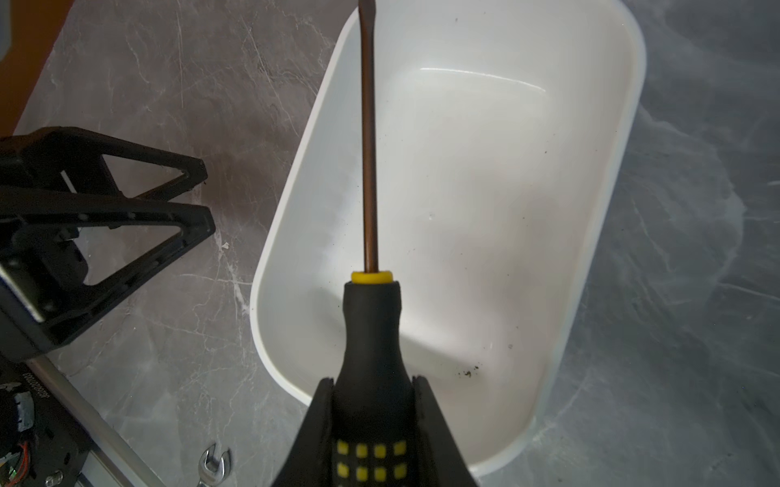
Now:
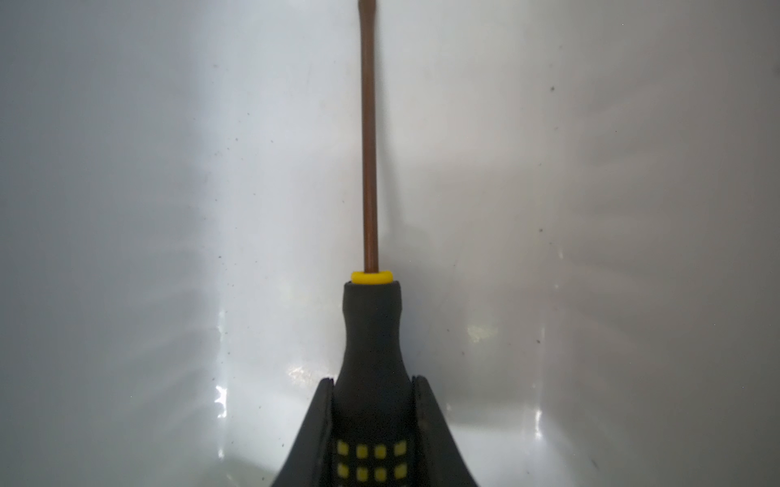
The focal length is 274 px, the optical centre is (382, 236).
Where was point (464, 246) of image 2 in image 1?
[482, 216]
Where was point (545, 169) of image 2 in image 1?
[533, 189]
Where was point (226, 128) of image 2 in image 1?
[384, 129]
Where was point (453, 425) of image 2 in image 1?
[450, 312]
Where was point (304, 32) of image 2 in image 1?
[433, 98]
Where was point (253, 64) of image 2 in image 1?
[406, 106]
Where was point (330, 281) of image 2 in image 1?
[409, 213]
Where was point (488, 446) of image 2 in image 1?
[466, 331]
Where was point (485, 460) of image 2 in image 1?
[462, 339]
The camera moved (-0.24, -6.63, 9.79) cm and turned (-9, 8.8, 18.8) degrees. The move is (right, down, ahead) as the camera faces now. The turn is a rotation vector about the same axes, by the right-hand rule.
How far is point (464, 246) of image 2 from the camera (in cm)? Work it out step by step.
In image 1: (482, 216)
Lens distortion: small
Without the rotation = (482, 216) rotated by (9, -8.8, -18.8) degrees = (421, 150)
Disparity in y = 150 - 246 = -96 px
Pixels from centre = 150 - 236 = -86 px
Depth = (focal length * move down - pixels from centre * move ahead) / disparity = (274 * (-6.63) - (-86) * 9.79) / (-96) = (-1816.62 - (-841.94)) / (-96) = -974.68 / (-96) = 10.2 cm
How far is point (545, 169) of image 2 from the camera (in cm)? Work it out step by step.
In image 1: (533, 189)
Lens distortion: small
Without the rotation = (533, 189) rotated by (9, -8.8, -18.8) degrees = (460, 109)
Disparity in x = 460 - 545 = -85 px
Pixels from centre = 460 - 382 = 78 px
Depth = (focal length * move right - pixels from centre * move ahead) / disparity = (274 * (-0.24) - 78 * 9.79) / (-85) = (-65.76 - 763.62) / (-85) = -829.38 / (-85) = 9.8 cm
